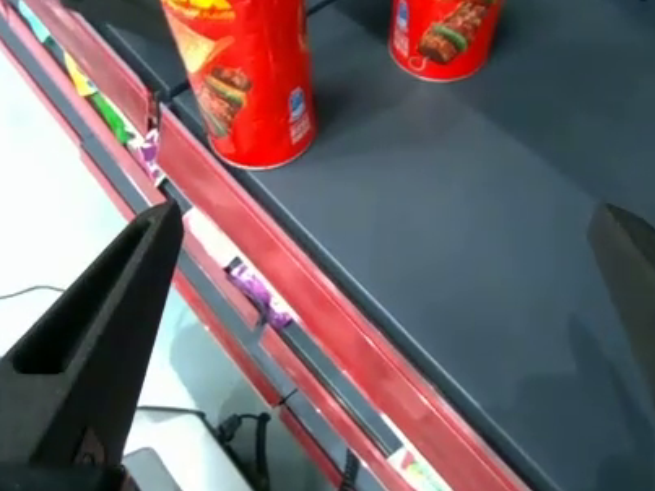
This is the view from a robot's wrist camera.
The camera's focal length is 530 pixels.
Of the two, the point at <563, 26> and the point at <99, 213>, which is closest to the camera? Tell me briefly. Pretty sure it's the point at <563, 26>.
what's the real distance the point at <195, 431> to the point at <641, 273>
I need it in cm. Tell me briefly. About 95.3 cm, straight-line.
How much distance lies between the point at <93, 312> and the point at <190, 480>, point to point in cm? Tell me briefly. Approximately 92.4 cm.
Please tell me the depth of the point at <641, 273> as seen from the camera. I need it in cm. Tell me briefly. Somewhere near 10.1 cm.
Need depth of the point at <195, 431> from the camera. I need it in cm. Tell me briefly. Around 94.9 cm.
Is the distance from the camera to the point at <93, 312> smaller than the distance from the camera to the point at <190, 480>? Yes
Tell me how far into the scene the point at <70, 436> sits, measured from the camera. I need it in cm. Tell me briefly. Its depth is about 7.8 cm.
